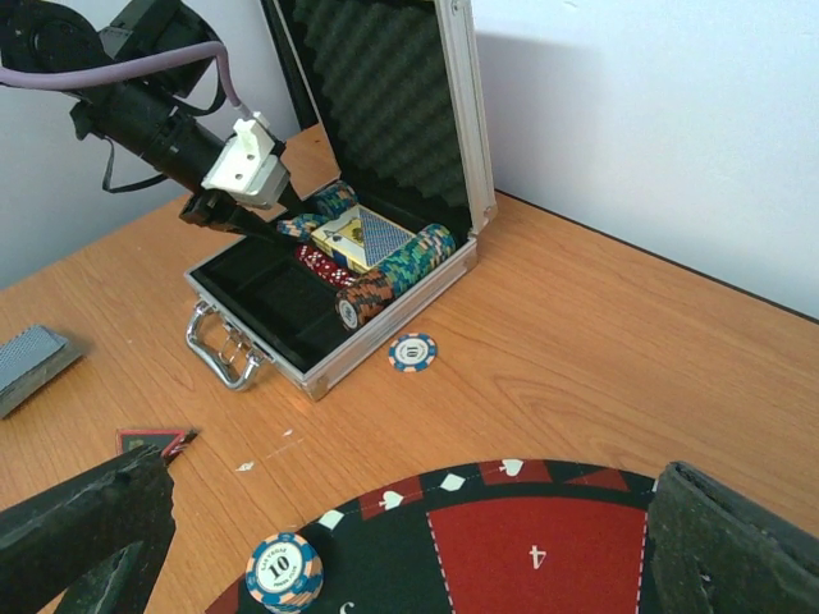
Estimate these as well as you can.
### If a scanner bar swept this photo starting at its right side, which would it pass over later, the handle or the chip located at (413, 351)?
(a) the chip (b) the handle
(b)

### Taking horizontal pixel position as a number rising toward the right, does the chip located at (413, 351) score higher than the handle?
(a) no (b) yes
(b)

